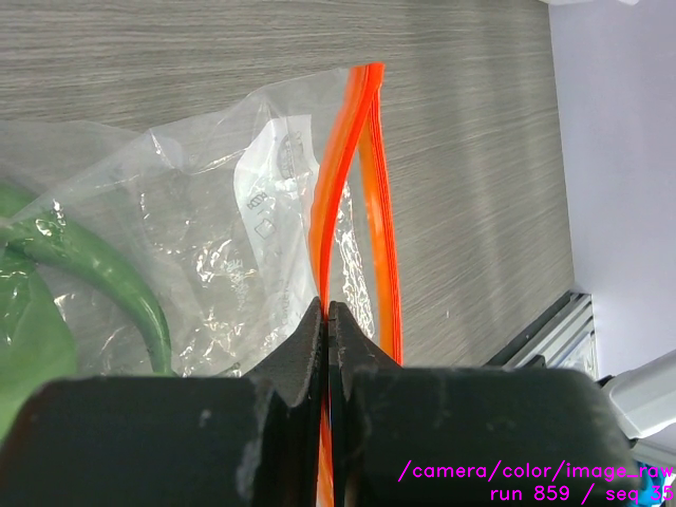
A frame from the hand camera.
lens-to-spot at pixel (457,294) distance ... 493 mm
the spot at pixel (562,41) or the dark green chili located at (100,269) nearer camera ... the dark green chili located at (100,269)
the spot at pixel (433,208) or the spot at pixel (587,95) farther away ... the spot at pixel (587,95)
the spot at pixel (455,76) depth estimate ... 474 mm
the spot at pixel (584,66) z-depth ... 633 mm
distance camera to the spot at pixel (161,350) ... 255 mm
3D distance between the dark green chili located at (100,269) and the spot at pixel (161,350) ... 60 mm
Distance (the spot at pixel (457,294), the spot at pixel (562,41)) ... 450 mm
